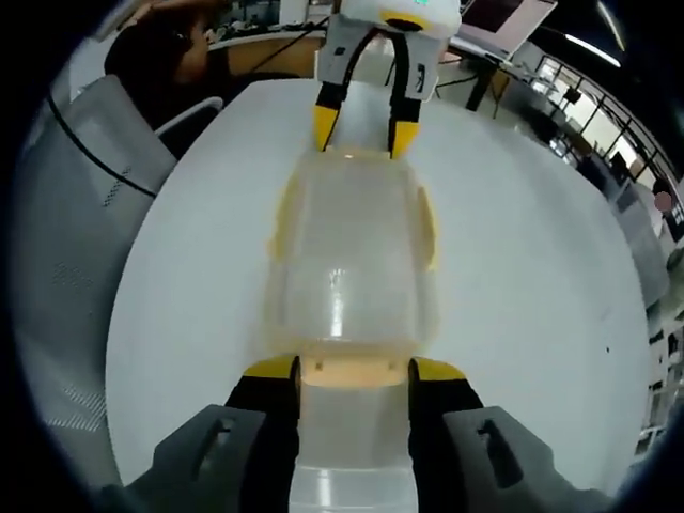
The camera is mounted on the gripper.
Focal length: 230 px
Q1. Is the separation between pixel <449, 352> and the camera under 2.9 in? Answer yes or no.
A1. No

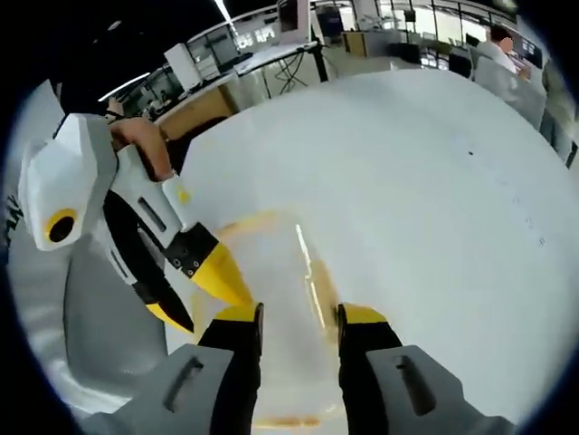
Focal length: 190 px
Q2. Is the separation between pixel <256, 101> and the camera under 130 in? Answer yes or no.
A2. Yes

